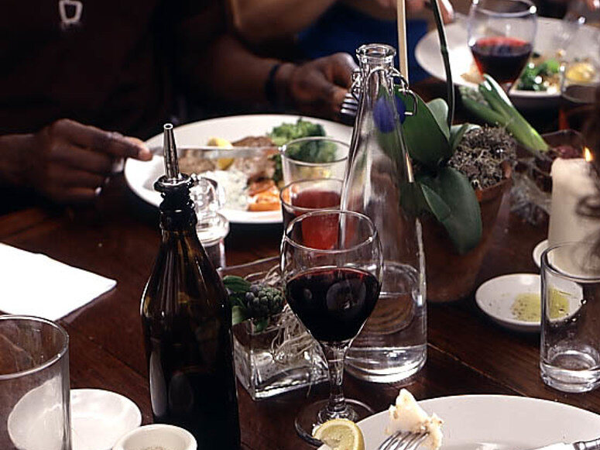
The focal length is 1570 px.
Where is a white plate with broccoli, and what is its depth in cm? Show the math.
Location: (231, 174)
Edge pixels: (128, 183), (351, 128)
Apparent size = √((351 - 128)² + (183 - 128)²) = 230 px
Physical size ≈ 25.4 cm
Distance = focal length × physical size / apparent size = 1570 × 25.4 / 230 = 173.4 cm
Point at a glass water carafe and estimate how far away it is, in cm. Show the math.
Location: (392, 224)
Edge pixels: (374, 45), (397, 379)
Apparent size = √((397 - 374)² + (379 - 45)²) = 335 px
Physical size ≈ 28.0 cm
Distance = focal length × physical size / apparent size = 1570 × 28.0 / 335 = 131.2 cm
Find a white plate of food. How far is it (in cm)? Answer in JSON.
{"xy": [458, 448], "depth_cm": 118.6}
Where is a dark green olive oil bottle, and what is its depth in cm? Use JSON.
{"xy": [190, 331], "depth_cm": 115.3}
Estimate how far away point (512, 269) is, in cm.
145.7
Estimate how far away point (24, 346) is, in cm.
112.2
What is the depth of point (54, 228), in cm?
152.5
